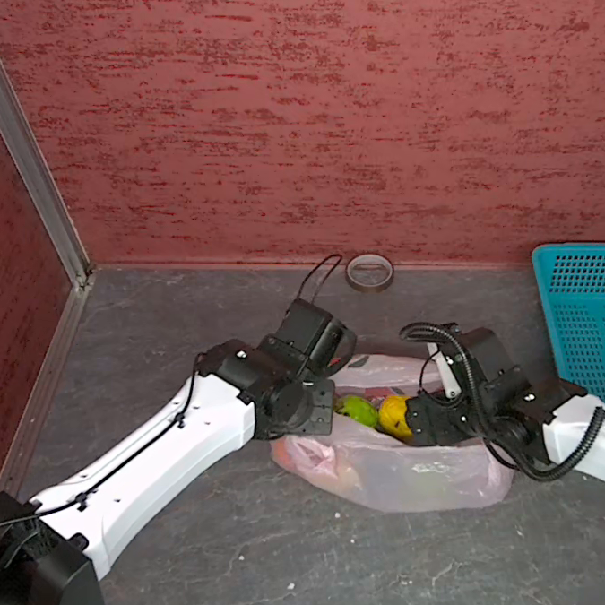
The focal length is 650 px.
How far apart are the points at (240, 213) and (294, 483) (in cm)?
50.2
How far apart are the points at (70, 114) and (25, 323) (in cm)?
35.2
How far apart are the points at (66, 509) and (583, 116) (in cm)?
92.3
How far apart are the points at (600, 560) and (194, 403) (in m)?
0.639
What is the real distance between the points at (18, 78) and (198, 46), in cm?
28.9
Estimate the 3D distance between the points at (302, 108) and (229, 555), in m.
0.667
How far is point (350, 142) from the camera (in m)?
1.052
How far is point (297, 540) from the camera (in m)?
0.901
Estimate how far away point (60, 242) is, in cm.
120.0
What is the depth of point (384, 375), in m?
0.834
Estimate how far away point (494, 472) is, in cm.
77.8
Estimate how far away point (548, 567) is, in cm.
88.3
